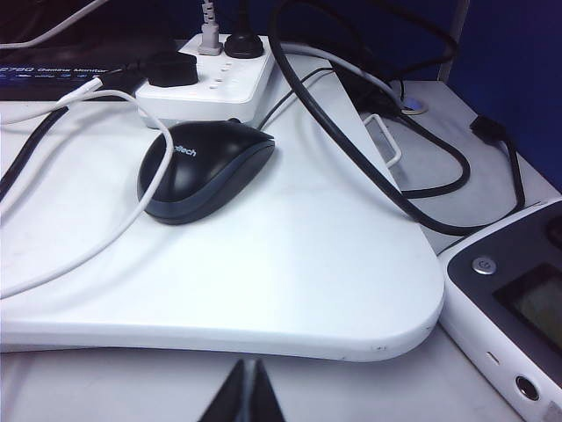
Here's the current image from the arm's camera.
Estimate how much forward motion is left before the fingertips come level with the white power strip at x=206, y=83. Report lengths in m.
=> 0.283 metres.
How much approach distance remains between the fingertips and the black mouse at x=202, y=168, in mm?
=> 151 millimetres.
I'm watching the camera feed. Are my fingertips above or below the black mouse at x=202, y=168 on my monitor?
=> Below.
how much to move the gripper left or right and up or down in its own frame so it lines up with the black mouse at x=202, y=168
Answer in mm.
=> Left 44 millimetres; down 21 millimetres.
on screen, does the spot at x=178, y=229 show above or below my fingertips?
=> Above.
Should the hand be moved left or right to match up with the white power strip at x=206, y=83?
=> Left.
